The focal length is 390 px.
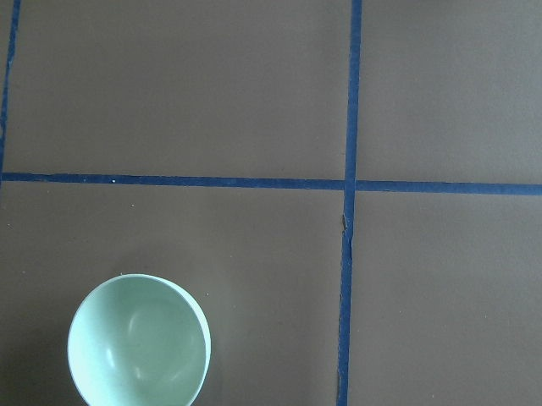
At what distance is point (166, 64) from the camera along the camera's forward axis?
42.6 cm

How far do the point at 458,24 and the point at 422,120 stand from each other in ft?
0.328

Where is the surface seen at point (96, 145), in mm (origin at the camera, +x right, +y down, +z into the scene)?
(-194, -63, 434)

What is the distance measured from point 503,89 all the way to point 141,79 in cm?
36.7

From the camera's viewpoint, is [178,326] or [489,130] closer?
[489,130]

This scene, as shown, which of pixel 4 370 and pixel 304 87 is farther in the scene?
pixel 4 370

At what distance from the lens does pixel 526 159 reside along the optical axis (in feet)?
1.179

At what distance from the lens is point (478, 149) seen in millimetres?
367

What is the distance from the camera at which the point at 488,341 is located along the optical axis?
1.163ft

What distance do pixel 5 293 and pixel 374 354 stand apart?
40.6cm

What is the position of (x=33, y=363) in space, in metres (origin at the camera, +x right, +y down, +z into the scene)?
(-0.263, 0.178, 0.429)

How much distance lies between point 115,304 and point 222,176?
0.541 feet

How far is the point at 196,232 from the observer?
1.340 ft

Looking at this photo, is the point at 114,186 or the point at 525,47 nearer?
the point at 525,47

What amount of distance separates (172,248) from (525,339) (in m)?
0.346

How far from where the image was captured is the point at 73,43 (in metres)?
0.448

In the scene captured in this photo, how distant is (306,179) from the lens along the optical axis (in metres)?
0.392

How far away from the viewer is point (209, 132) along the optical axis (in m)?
0.413

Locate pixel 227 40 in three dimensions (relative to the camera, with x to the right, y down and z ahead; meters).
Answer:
(-0.048, -0.172, 0.416)

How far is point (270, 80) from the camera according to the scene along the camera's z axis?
0.405 m

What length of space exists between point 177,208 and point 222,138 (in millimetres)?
88
